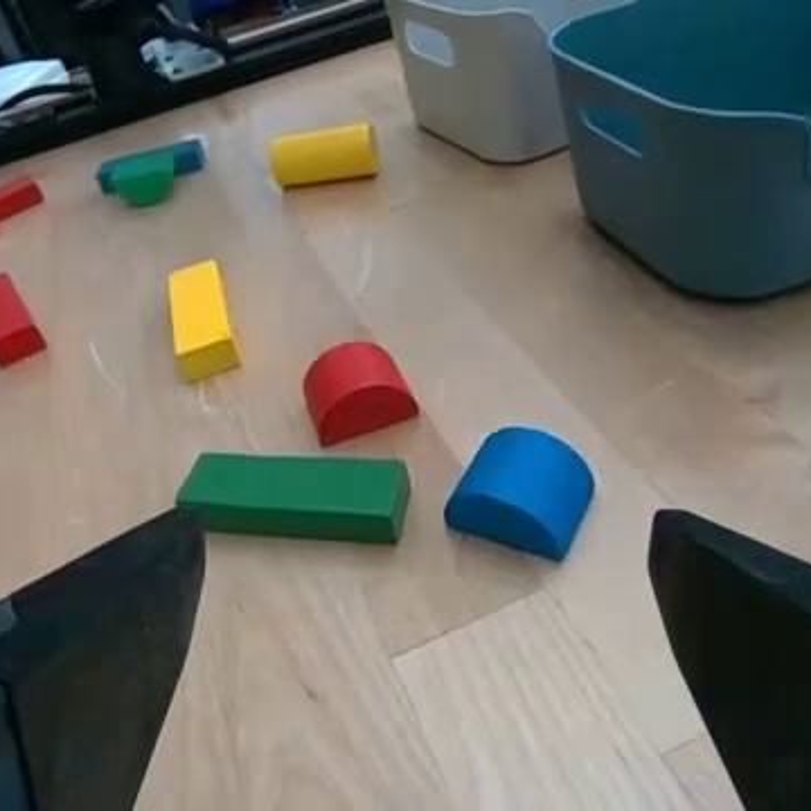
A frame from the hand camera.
Q1. After turning this image a quarter turn counterclockwise, is the green bar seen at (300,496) above or below the blue half-round block seen at (521,496)? Answer in JSON.
A1. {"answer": "below"}

Q2. Which way in the image would the red block seen at (357,390) need to slide to cover the blue half-round block seen at (521,496), right or left? Answer in JSON.
A2. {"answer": "right"}

